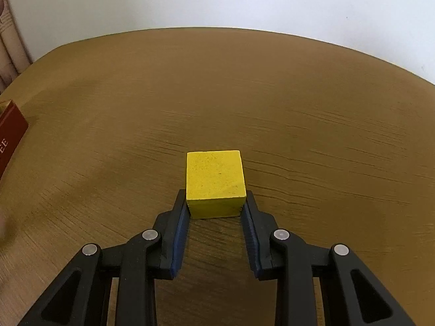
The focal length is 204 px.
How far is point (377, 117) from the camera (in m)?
0.198
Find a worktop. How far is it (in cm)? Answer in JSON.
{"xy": [316, 118], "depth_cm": 20.1}
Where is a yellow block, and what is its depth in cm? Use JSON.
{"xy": [215, 184], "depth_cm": 10.8}
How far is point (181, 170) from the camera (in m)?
0.173
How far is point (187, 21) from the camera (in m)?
0.386
